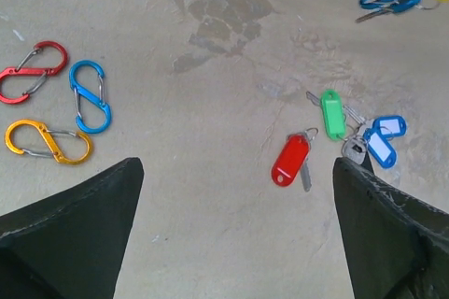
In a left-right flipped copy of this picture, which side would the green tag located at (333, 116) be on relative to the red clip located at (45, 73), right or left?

left

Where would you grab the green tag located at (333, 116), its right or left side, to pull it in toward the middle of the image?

left

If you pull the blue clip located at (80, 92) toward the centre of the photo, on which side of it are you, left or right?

right

